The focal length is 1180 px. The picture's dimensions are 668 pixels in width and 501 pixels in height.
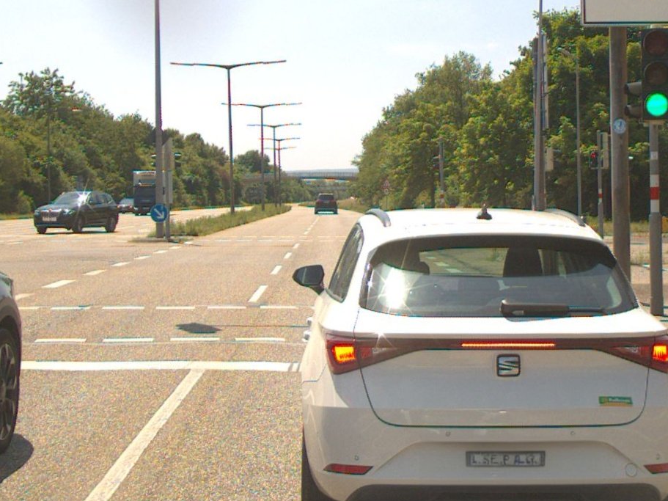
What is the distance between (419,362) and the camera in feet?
15.8

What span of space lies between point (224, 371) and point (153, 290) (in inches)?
352

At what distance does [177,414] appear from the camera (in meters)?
8.46

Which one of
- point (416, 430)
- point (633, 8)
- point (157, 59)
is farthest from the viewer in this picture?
point (157, 59)

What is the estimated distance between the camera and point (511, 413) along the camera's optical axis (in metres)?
4.71

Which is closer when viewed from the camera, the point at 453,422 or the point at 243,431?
the point at 453,422

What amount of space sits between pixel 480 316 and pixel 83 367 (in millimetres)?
6640

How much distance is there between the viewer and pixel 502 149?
63844mm

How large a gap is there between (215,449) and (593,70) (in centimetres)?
5608

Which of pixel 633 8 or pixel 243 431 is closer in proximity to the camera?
pixel 243 431

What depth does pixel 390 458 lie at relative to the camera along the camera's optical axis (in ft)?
15.5

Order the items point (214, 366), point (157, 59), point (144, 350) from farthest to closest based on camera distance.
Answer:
point (157, 59) > point (144, 350) > point (214, 366)

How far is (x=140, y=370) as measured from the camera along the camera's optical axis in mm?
10422

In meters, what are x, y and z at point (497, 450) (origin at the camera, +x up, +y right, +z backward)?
(-0.75, 0.64, -4.67)

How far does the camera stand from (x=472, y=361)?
482cm

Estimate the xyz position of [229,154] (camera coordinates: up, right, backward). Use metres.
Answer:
(5.40, -6.15, -69.88)

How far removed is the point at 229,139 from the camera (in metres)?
70.0

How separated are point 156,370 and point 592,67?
175ft

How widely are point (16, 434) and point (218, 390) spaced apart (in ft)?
7.58

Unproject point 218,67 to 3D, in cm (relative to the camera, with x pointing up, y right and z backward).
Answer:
(1029, -679, -6982)

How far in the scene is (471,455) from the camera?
15.5ft

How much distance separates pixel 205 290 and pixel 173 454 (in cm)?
1220

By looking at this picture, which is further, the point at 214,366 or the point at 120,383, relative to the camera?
the point at 214,366
